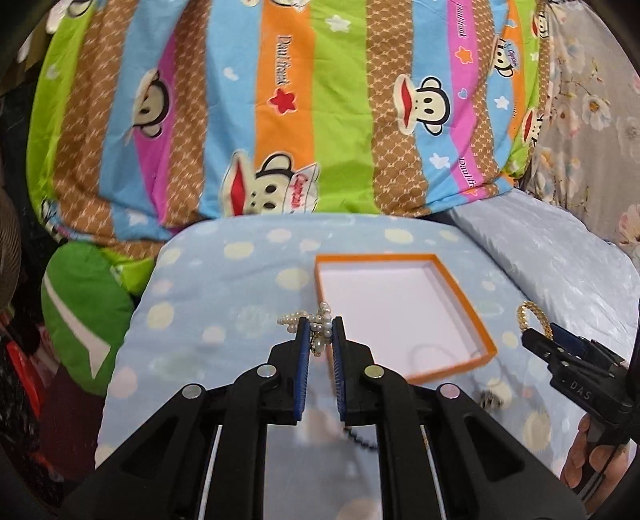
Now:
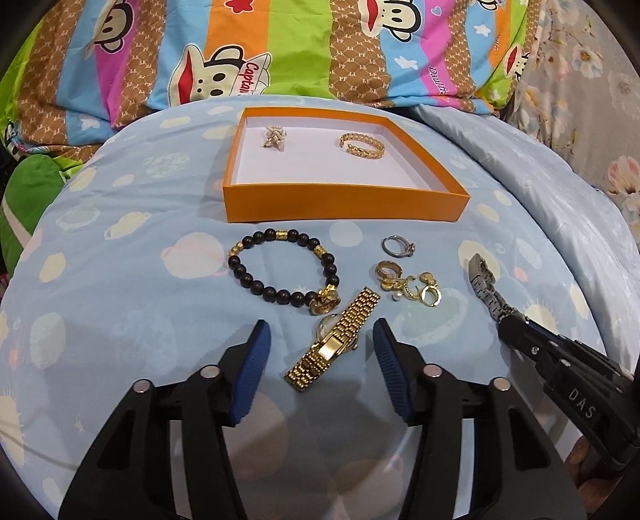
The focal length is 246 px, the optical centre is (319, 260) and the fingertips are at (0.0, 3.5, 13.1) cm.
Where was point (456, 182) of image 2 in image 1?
[488, 334]
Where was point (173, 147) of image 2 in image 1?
[251, 296]
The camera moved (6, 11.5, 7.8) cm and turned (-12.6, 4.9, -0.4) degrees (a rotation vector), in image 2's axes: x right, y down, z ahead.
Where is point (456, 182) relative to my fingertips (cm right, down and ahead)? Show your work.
In image 1: (488, 334)
Lens distortion: too large to triangulate
Depth by eye ~ 20.3 cm
Right of the camera ~ 13.2 cm
Down from the camera ~ -7.5 cm
Offset = (right, down, depth) - fingertips = (13.2, -7.5, 20.3) - (0.0, 3.5, 13.1) = (13.2, -11.0, 7.2) cm
Would the fingertips close on that exact spot? no
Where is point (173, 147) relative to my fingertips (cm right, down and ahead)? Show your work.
In image 1: (251, 296)
Lens distortion: too large to triangulate
Depth by eye ~ 23.8 cm
Right of the camera ~ -17.9 cm
Down from the camera ~ -13.7 cm
Offset = (right, down, depth) - fingertips = (-17.9, -13.7, 23.8) - (0.0, 3.5, 13.1) = (-17.9, -17.2, 10.7) cm
Would the fingertips close on that exact spot? no
